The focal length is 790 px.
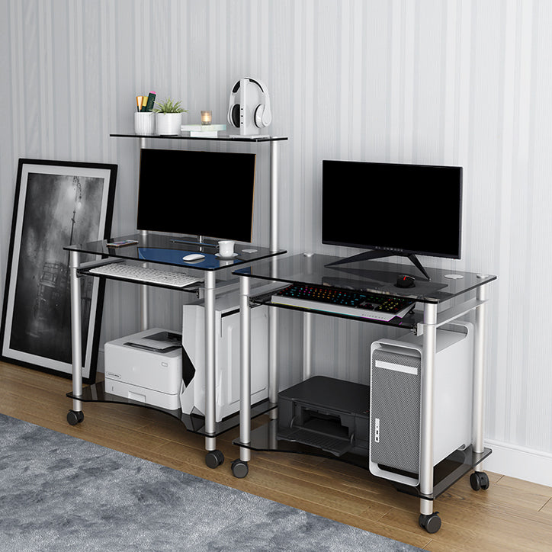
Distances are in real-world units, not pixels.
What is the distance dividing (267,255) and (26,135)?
6.33 feet

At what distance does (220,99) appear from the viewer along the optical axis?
380 cm

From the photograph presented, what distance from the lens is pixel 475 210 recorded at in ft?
10.3

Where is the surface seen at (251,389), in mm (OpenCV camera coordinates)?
(-111, 509, 3537)

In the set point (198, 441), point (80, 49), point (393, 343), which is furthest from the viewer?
point (80, 49)

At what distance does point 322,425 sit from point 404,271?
723 millimetres

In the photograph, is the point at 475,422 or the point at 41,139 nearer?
the point at 475,422

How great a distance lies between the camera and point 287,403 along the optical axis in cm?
330

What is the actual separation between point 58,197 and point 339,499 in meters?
2.41

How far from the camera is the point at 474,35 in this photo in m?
3.05

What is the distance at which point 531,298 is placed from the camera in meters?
3.09

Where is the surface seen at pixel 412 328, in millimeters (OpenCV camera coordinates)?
(478, 185, 2770)

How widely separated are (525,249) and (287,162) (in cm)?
116

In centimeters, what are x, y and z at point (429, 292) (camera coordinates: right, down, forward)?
(54, 6, 279)

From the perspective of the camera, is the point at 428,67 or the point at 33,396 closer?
the point at 428,67

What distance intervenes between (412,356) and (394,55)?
50.1 inches

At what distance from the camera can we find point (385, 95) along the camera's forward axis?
330 centimetres

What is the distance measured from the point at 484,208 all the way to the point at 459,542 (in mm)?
1267

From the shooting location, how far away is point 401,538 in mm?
2750

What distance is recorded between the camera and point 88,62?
4.24 m

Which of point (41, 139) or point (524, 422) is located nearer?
point (524, 422)

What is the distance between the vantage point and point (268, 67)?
3613 mm

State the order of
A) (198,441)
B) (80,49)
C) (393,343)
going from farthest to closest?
(80,49), (198,441), (393,343)
